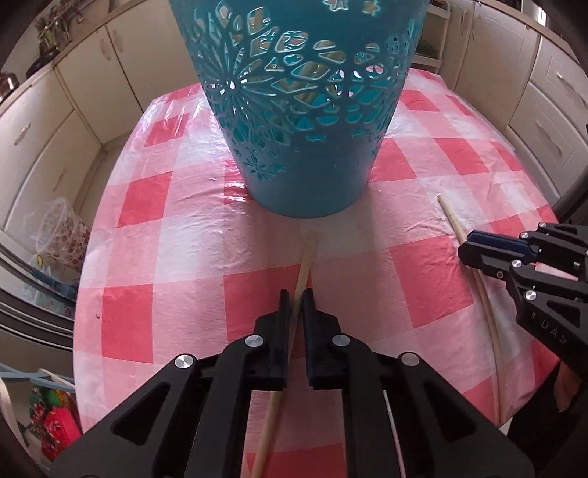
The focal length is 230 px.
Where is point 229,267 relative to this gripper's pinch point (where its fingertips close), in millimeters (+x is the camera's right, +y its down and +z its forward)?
(-37, -18, 1)

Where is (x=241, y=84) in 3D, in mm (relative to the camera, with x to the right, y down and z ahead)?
(-19, -57, 68)

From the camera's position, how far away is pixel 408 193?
0.15 meters

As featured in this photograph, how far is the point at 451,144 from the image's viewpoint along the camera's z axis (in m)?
0.17

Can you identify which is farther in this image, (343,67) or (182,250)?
(182,250)

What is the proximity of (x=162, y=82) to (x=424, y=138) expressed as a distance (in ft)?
3.79

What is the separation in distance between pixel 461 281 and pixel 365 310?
2.78 inches

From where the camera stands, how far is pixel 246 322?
11.5cm

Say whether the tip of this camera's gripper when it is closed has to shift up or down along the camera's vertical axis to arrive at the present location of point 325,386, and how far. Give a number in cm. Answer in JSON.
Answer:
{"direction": "down", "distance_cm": 1.7}

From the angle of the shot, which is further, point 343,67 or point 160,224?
point 160,224

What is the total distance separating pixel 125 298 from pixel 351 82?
0.18m

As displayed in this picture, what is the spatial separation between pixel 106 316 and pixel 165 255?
0.07 metres

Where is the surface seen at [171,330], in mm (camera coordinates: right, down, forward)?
(-72, 54, 113)

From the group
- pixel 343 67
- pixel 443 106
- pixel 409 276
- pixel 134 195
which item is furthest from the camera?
pixel 443 106

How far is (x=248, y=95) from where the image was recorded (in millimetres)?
72

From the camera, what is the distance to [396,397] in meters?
0.06

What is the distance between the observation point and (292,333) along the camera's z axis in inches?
4.39

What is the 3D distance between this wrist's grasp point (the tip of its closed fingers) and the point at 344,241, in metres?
0.05

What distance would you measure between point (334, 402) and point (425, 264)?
9.6 cm

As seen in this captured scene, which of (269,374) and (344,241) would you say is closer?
(269,374)

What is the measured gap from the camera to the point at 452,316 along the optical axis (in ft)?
0.34

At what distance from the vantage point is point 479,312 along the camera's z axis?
102 mm

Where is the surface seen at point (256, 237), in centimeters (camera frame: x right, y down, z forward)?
(-2.2, -0.1, 14.0)

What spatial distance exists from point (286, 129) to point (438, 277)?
0.394 ft

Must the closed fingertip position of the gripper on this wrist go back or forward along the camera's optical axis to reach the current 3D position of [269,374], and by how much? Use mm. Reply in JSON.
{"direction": "back", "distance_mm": 65}

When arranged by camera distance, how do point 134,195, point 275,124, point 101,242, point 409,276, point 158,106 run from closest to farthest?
point 275,124, point 409,276, point 101,242, point 134,195, point 158,106

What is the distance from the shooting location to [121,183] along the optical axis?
0.17 meters
